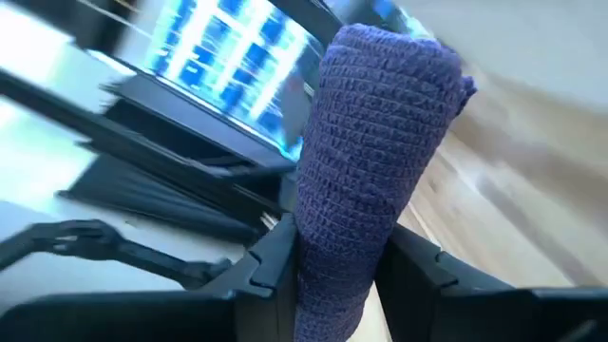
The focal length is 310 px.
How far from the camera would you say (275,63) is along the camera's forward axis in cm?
339.6

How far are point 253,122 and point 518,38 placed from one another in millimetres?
3612

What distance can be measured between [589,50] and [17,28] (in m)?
3.969

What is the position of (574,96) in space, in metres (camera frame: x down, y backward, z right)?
(-0.081, -0.324, 0.280)

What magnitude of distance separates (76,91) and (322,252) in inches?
150.08

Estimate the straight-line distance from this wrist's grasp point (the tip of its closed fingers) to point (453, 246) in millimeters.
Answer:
332

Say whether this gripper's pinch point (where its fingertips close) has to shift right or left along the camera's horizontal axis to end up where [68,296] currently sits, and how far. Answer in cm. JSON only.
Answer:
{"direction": "left", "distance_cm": 3.9}

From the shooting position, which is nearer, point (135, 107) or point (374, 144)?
point (374, 144)

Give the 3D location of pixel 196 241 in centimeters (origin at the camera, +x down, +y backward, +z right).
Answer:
(70.7, -313.1, -115.8)

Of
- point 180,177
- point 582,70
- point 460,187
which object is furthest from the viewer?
point 180,177

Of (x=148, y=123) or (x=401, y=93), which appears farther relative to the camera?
(x=148, y=123)

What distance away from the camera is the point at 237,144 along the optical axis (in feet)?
9.980

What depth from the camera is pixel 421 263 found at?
68 mm

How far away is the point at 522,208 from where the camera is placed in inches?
13.23

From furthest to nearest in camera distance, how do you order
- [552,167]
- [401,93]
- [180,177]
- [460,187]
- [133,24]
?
[133,24] → [180,177] → [460,187] → [552,167] → [401,93]

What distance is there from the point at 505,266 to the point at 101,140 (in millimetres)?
611

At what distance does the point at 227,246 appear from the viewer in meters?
3.315

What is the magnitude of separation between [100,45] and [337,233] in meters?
3.981

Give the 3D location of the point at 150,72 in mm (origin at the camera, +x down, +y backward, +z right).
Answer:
(-1091, -3358, -1748)

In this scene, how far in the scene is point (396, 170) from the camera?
0.078 meters

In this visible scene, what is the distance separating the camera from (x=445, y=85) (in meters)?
0.071

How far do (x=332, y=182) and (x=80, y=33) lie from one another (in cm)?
388.5

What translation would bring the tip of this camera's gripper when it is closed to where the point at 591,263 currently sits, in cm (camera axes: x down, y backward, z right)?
(6.1, -15.6, 23.3)

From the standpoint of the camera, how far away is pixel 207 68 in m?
3.396

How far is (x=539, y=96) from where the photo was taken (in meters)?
0.386

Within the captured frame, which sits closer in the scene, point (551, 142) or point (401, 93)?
point (401, 93)

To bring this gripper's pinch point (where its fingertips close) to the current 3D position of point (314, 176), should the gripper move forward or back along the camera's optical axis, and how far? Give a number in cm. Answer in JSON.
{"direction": "back", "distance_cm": 2.1}
